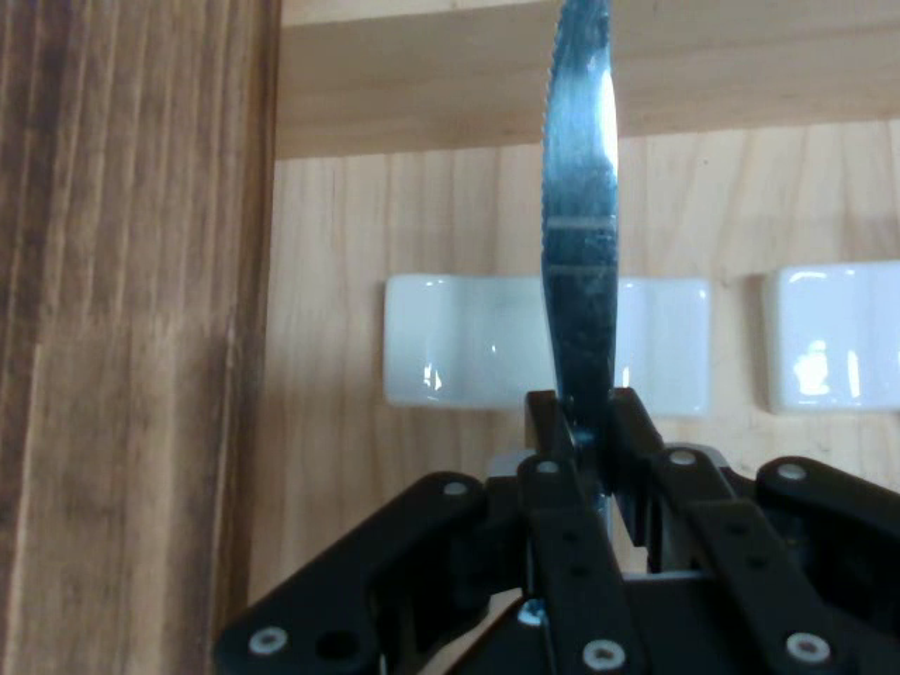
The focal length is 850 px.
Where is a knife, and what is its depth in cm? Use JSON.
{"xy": [581, 210], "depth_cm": 16.9}
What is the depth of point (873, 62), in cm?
23.7
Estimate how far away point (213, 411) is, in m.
0.186
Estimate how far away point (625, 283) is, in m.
0.260
